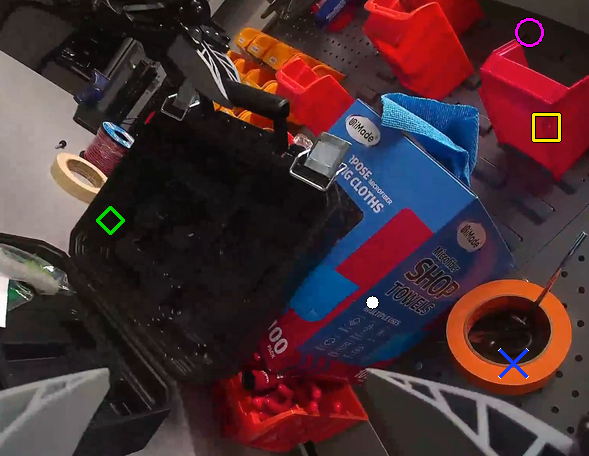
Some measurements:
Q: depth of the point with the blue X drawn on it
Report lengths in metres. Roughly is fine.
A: 0.35 m
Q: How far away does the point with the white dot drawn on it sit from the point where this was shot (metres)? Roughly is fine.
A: 0.34 m
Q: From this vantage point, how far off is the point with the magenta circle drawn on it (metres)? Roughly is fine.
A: 0.56 m
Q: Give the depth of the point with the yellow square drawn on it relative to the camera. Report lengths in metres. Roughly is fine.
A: 0.38 m
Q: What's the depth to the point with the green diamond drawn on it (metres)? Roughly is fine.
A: 0.36 m
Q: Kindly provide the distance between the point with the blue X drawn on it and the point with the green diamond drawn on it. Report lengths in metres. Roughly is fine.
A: 0.43 m
